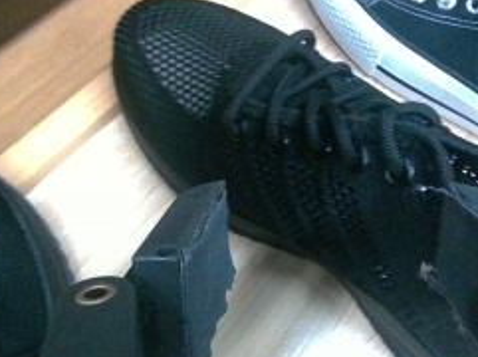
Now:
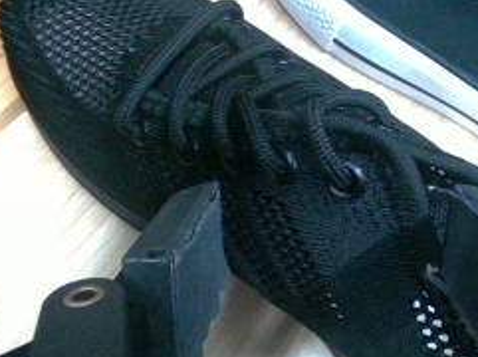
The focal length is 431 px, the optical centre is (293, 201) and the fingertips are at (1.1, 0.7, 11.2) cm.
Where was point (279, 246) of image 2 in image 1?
[345, 224]
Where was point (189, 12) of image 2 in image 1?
[271, 39]
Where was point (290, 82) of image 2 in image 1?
[357, 95]
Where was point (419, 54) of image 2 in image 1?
[452, 79]
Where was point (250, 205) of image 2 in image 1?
[326, 189]
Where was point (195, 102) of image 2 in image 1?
[286, 107]
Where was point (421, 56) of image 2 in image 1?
[454, 81]
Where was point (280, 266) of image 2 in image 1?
[347, 240]
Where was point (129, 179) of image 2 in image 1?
[219, 170]
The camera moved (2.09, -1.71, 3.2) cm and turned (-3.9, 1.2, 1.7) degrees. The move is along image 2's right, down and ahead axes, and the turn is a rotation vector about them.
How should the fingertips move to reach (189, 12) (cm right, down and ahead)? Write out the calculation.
In image 1: (271, 39)
Lens distortion: small
With the camera's turn undone = (271, 39) rotated by (3.9, -1.2, -1.7) degrees = (256, 5)
Parallax in x = 256 - 189 = 67 px
Pixels from centre = 256 - 293 = -37 px
Depth = (focal length * move right - pixels from centre * move ahead) / parallax = (431 * 2.09 - (-37) * 3.2) / 67 = (900.79 - (-118.4)) / 67 = 1019.19 / 67 = 15.2 cm
Right of the camera = (x - centre x) * depth / focal length = (189 - 293) * 15.2 / 431 = -3.7 cm
Down from the camera = (y - centre y) * depth / focal length = (12 - 201) * 15.2 / 431 = -6.7 cm
Offset = (right, down, depth) - fingertips = (-3.7, -6.7, 15.2) - (1.1, 0.7, 11.2) = (-4.8, -7.4, 4.0) cm
Between the fingers? no
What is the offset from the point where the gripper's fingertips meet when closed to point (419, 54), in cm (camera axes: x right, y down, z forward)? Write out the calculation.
In image 1: (452, 79)
Lens distortion: small
With the camera's turn undone = (452, 79) rotated by (3.9, -1.2, -1.7) degrees = (441, 43)
Parallax in x = 441 - 419 = 22 px
Pixels from centre = 441 - 293 = 148 px
Depth = (focal length * move right - pixels from centre * move ahead) / parallax = (431 * 2.09 - 148 * 3.2) / 22 = (900.79 - 473.6) / 22 = 427.19 / 22 = 19.4 cm
Right of the camera = (x - centre x) * depth / focal length = (419 - 293) * 19.4 / 431 = 5.7 cm
Down from the camera = (y - centre y) * depth / focal length = (54 - 201) * 19.4 / 431 = -6.6 cm
Offset = (right, down, depth) - fingertips = (5.7, -6.6, 19.4) - (1.1, 0.7, 11.2) = (4.6, -7.3, 8.2) cm
Between the fingers? no
